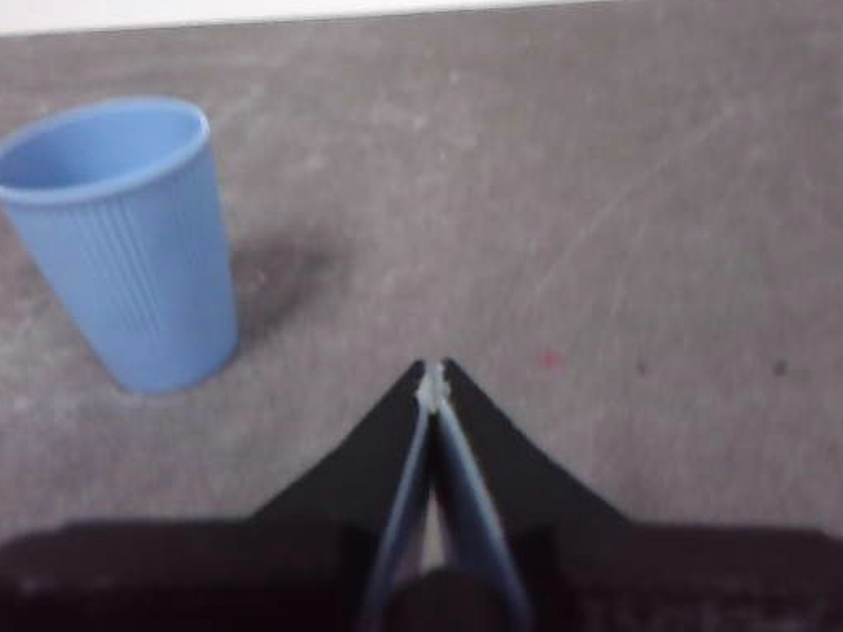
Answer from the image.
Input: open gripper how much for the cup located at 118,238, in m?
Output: 0.07 m
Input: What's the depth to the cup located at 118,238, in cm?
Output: 26 cm
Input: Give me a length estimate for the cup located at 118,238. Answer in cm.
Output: 12 cm
